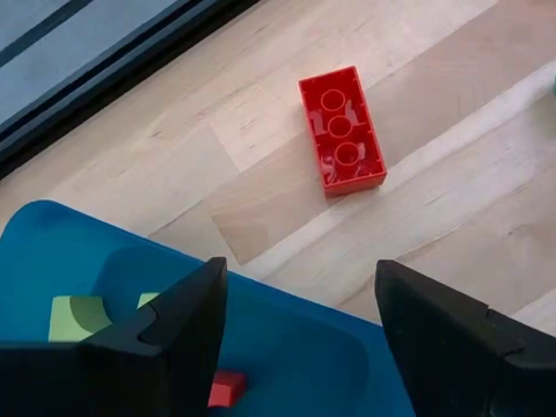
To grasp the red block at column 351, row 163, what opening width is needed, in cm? 3 centimetres
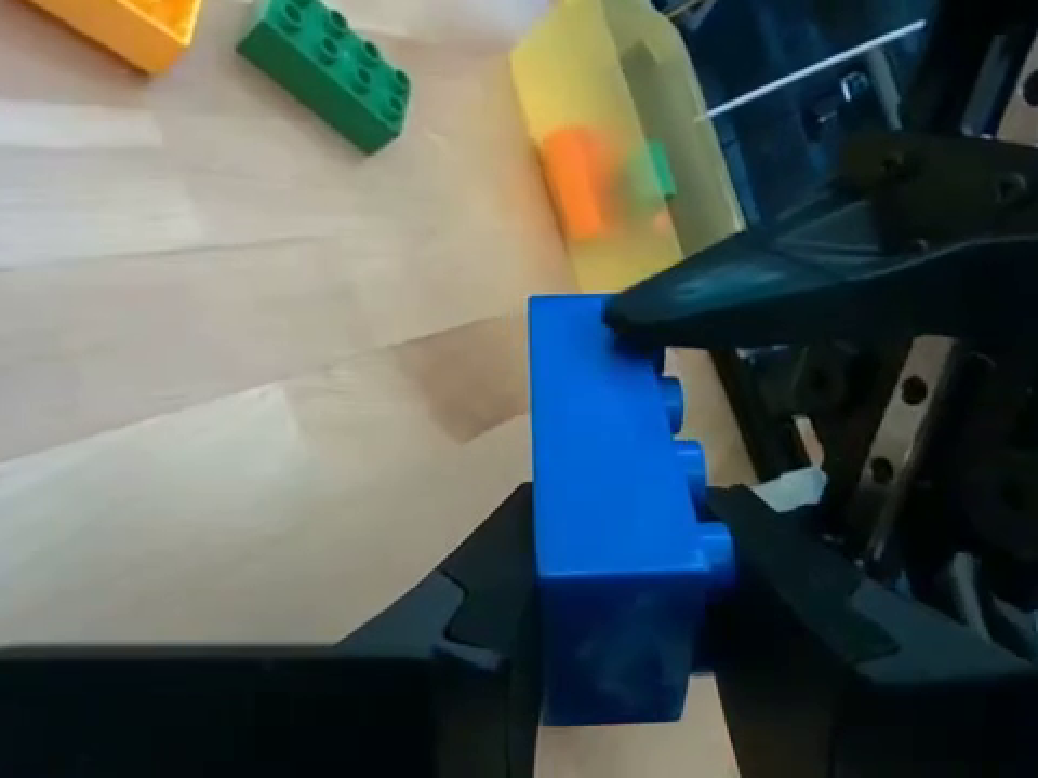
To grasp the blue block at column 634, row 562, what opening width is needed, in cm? 2 centimetres
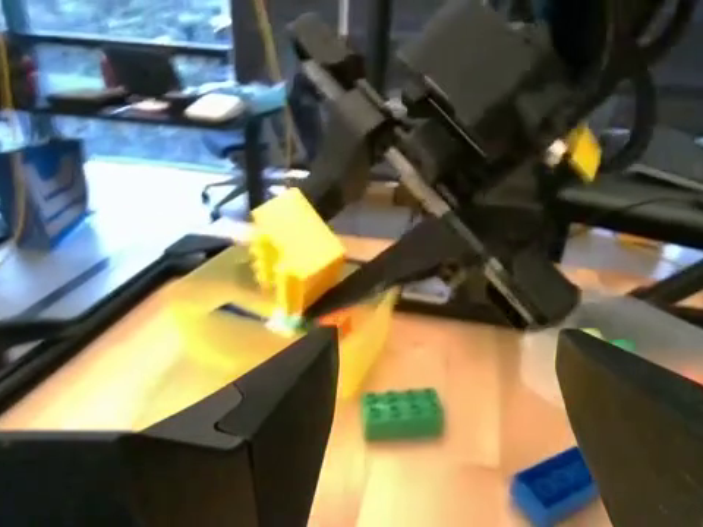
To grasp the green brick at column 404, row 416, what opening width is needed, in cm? 4 centimetres
